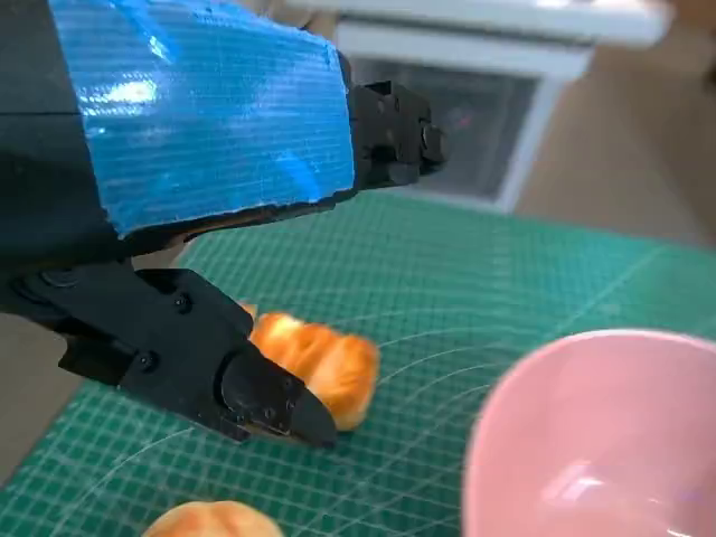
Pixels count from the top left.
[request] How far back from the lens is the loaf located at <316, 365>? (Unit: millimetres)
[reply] Approx. 256 millimetres
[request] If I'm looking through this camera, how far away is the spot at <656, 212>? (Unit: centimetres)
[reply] Approx. 156.3 centimetres
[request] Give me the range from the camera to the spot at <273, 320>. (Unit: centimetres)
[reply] Approx. 27.6 centimetres
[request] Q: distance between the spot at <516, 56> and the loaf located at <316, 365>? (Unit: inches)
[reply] Approx. 33.2 inches
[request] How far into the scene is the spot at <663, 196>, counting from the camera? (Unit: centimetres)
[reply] Approx. 163.7 centimetres
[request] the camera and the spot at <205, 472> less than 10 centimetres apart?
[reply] No
